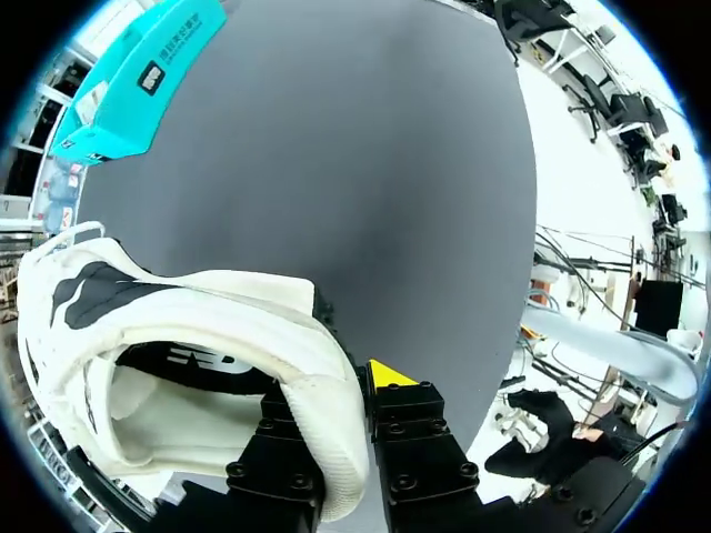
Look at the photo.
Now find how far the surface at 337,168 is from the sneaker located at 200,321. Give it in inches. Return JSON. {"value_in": 10.5}
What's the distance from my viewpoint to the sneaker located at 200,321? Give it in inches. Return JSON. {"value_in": 2.7}
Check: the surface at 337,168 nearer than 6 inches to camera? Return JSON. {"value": false}
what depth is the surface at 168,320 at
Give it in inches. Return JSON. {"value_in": 2.5}
